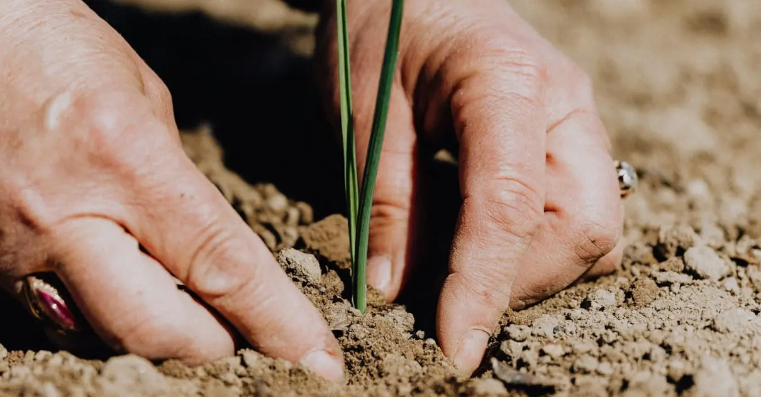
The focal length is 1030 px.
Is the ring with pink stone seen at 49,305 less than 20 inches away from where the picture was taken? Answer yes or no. Yes
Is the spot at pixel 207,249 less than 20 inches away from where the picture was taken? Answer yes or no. Yes
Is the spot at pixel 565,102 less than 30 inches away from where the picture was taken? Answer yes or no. Yes
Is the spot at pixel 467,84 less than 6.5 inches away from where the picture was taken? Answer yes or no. No
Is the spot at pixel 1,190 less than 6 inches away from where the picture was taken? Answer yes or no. No
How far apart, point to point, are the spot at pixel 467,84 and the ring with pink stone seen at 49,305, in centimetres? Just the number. 14.0
